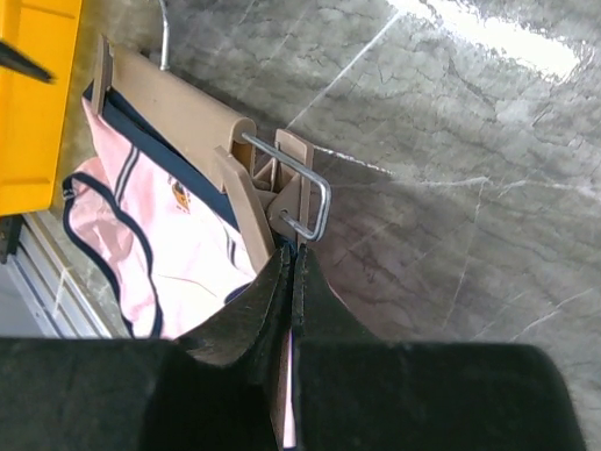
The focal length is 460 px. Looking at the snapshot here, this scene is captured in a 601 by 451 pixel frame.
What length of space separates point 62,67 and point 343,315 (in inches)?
15.25

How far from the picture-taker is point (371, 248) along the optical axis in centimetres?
22.5

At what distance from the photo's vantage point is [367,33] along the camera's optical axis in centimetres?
21.3

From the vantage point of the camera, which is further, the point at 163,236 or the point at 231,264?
the point at 163,236

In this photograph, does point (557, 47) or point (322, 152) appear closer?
point (557, 47)

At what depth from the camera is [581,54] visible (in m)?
0.159

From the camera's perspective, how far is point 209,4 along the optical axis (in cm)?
27.9

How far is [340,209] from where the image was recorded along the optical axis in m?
0.233

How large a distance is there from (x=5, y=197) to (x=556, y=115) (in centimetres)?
42.0

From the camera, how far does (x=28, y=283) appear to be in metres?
0.492

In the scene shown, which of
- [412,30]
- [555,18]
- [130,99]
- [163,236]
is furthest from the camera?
[163,236]

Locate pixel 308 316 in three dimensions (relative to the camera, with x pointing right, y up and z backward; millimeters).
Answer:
(2, -18, -90)

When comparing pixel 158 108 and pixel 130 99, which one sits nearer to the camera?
pixel 158 108

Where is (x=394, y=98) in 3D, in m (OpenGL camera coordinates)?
(0.044, 0.059, -0.208)

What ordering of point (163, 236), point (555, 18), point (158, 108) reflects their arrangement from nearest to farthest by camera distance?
point (555, 18) → point (158, 108) → point (163, 236)

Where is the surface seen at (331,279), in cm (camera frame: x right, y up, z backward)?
(1.7, -2.8, -24.1)

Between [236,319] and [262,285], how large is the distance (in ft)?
0.069

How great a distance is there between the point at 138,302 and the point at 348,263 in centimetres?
19.0

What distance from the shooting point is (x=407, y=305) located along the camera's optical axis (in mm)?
215

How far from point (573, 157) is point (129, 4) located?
31.6 centimetres

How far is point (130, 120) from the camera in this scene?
289 millimetres

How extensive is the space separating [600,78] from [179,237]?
0.252 meters

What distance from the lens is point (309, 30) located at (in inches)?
9.19
